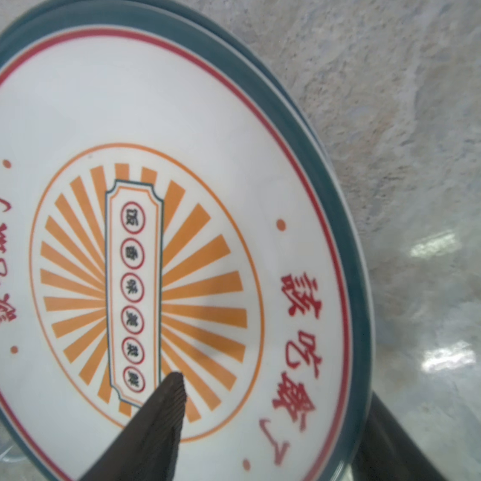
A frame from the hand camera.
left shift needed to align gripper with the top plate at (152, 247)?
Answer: Yes
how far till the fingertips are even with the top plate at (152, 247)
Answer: 30 mm
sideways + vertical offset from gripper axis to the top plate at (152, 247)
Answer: 39 mm to the left / 33 mm up
